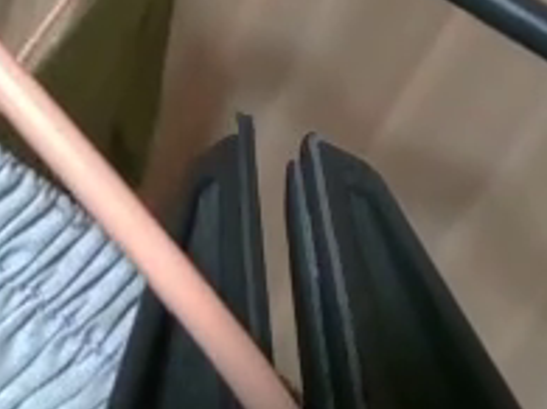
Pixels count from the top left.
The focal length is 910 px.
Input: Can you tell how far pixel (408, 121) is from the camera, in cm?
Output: About 74.7 centimetres.
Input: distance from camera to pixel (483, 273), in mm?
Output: About 814 millimetres.
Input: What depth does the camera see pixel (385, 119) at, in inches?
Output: About 29.5 inches.
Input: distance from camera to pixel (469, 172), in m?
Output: About 0.759 metres.
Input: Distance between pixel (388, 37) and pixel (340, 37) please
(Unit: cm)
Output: About 3.7 centimetres.
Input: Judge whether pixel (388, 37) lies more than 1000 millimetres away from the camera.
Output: No.
